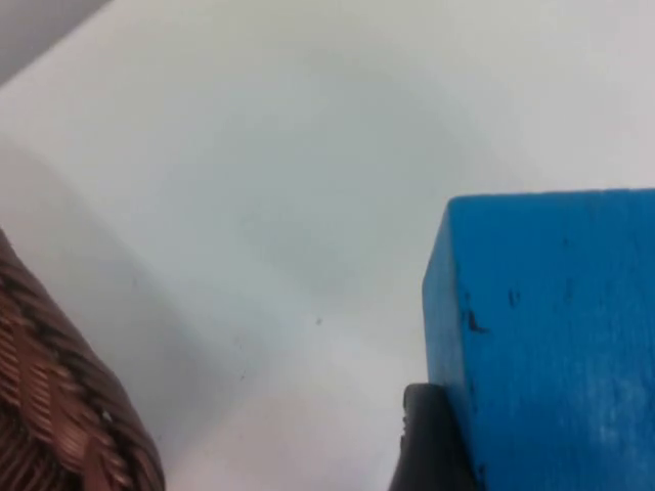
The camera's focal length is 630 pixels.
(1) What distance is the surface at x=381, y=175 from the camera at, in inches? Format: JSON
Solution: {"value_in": 12.6}
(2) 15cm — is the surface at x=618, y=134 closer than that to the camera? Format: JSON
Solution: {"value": false}
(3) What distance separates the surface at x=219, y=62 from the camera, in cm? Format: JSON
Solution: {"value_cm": 34.8}
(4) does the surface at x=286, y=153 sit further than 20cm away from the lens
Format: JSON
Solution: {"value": true}
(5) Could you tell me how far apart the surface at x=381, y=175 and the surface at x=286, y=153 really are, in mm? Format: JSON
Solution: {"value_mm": 50}
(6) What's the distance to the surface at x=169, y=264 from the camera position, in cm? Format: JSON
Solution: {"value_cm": 29.9}
